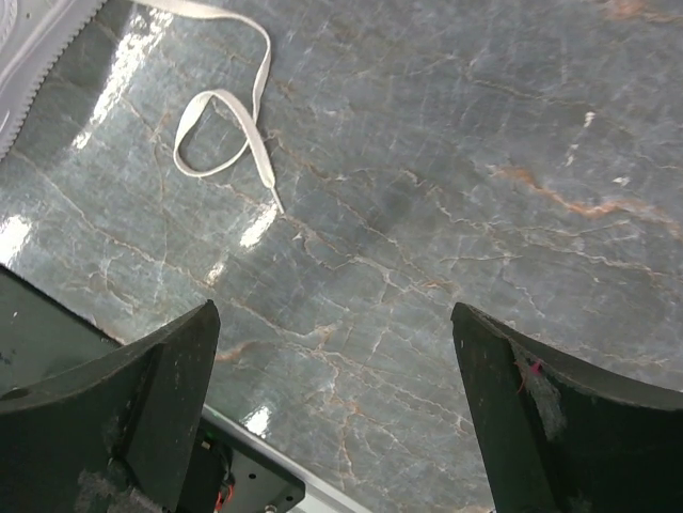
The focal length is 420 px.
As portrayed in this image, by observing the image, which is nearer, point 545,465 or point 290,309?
point 545,465

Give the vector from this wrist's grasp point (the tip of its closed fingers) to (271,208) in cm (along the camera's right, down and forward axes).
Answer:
(-4.1, -5.1, 11.2)

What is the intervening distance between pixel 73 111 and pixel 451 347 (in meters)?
0.287

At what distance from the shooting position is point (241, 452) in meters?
0.333

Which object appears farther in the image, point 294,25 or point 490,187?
point 490,187

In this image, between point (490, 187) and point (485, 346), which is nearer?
point (485, 346)

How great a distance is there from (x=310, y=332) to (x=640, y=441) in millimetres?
250

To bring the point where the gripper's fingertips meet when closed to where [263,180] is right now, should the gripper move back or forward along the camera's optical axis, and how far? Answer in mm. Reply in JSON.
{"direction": "forward", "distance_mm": 100}

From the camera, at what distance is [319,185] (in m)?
0.256

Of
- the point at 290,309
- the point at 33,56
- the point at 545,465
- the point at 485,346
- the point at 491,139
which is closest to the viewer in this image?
the point at 545,465

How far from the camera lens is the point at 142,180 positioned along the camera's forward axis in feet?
0.829

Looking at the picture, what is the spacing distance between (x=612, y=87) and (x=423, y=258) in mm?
146

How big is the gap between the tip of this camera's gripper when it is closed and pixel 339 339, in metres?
0.156

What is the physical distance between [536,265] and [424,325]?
0.086 m

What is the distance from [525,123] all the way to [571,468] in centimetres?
21.7

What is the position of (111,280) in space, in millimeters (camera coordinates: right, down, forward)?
(-153, 15, 279)

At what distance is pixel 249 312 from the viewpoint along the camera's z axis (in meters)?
0.291

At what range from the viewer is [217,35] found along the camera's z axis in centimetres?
22.3

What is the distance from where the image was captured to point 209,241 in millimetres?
269

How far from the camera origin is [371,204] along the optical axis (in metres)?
0.262

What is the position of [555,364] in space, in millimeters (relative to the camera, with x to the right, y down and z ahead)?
(47, 23, 90)

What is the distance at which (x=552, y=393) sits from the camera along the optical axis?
0.081 m

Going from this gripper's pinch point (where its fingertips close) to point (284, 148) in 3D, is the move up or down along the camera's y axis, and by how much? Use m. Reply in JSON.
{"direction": "up", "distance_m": 0.085}

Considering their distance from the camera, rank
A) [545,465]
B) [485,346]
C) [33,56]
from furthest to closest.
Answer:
1. [33,56]
2. [485,346]
3. [545,465]

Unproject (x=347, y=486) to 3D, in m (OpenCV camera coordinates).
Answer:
(0.007, 0.200, 0.362)

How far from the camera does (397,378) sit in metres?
0.316

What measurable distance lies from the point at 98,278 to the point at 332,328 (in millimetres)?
162
